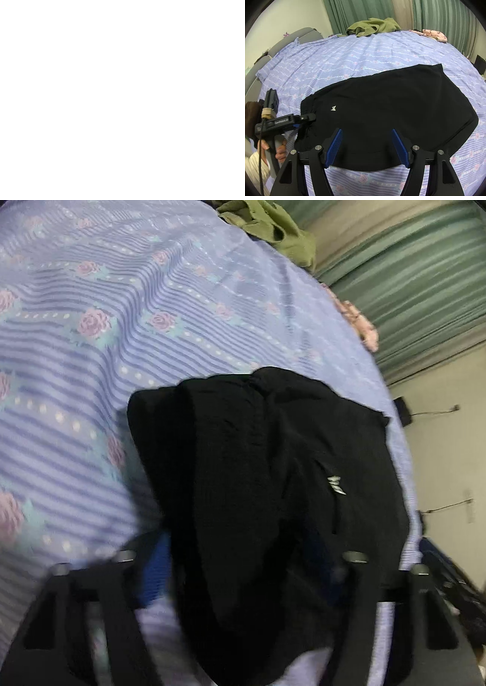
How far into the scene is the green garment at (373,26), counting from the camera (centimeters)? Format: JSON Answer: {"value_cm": 65.7}
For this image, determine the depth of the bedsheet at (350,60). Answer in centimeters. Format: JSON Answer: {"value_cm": 36.8}
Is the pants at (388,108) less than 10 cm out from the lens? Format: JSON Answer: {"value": false}
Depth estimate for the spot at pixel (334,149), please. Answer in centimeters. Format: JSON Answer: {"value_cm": 8.2}
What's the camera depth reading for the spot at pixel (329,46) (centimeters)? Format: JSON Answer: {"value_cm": 68.2}
